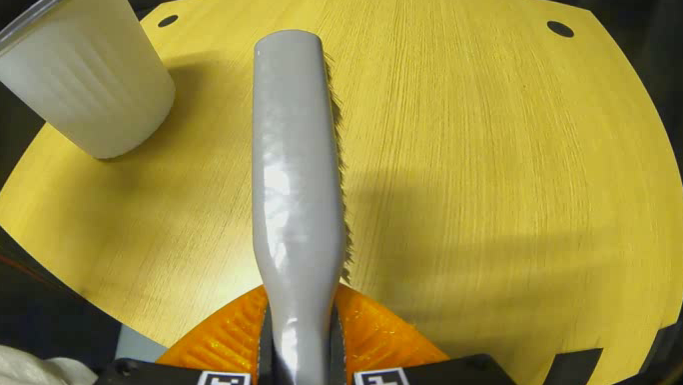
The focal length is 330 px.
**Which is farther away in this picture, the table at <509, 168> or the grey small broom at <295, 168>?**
the table

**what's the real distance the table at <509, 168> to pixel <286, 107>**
approximately 220 mm

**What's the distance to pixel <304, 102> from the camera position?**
approximately 120 mm

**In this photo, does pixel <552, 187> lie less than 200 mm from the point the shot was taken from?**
no

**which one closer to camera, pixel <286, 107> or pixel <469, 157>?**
pixel <286, 107>

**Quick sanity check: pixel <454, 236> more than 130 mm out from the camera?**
yes

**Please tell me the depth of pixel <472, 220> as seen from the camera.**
approximately 244 mm

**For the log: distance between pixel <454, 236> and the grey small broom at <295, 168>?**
approximately 171 mm

